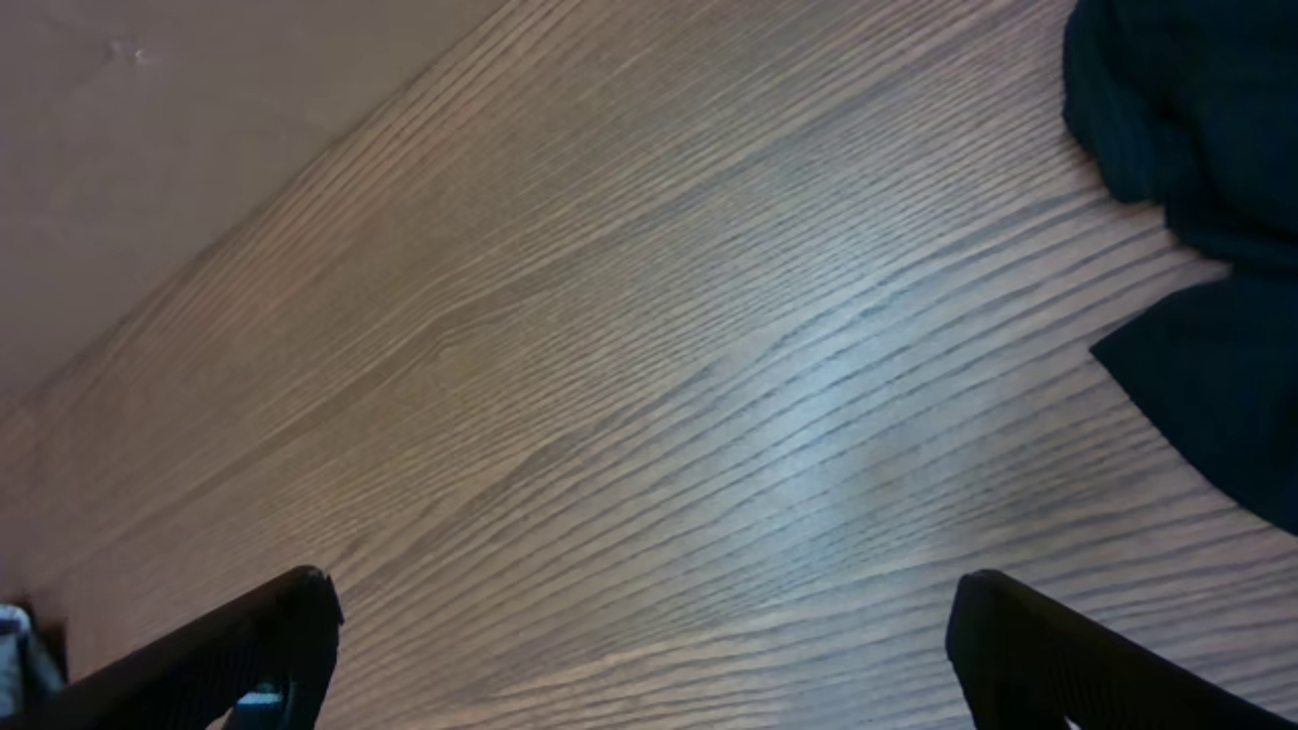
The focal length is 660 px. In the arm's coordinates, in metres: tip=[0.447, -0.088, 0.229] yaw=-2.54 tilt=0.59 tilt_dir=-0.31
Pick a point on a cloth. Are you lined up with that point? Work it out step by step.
Cloth: pixel (1179, 63)
Going straight down, the gripper lands at: (835, 451)
Offset right in the picture ≈ 0.129 m
Offset up in the picture ≈ 0.152 m
Picture right, in the arm's axes = (cos(yaw), sin(yaw)) = (cos(-2.54), sin(-2.54)) = (-0.824, -0.566)
Picture up, in the arm's axes = (-sin(yaw), cos(yaw)) = (0.566, -0.824)
Move = offset right × picture right + offset up × picture up = 0.129 × (-0.824, -0.566) + 0.152 × (0.566, -0.824) = (-0.020, -0.198) m
Target = tip + move = (0.447, -0.088) + (-0.020, -0.198) = (0.427, -0.286) m
Length of the move = √((-0.020)² + (-0.198)²) = 0.199 m
Lined up (within 0.02 m)? 0.199 ≥ 0.02, so no
